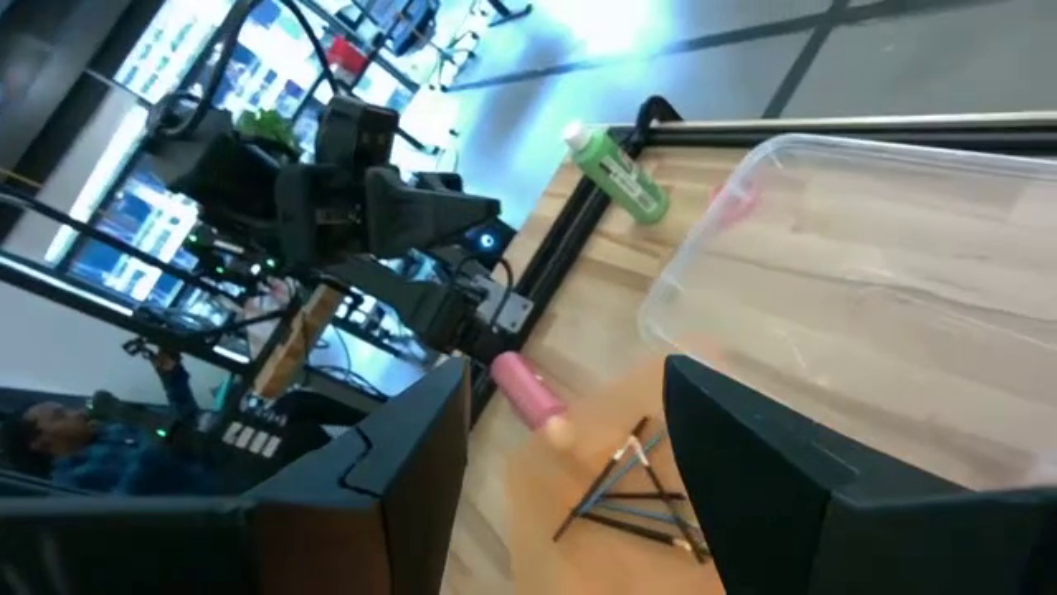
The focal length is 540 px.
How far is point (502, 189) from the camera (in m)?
3.05
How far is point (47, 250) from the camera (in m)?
3.94
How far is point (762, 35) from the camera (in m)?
2.05
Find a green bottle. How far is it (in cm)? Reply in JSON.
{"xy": [621, 174], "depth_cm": 63.6}
